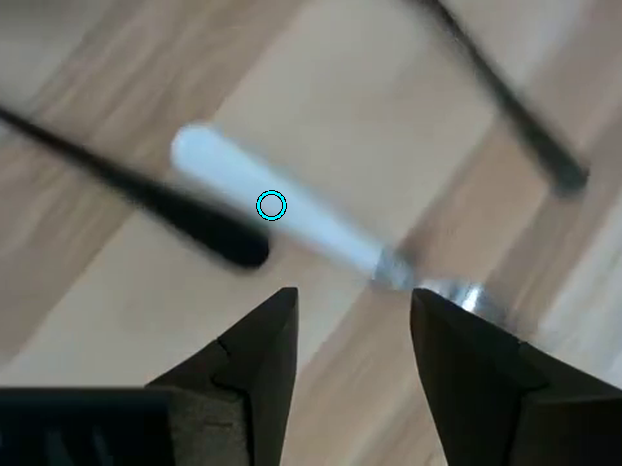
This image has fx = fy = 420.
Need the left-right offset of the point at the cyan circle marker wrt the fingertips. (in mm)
left: 26
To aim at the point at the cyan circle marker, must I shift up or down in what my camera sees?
up
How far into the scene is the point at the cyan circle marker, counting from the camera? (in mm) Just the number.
151
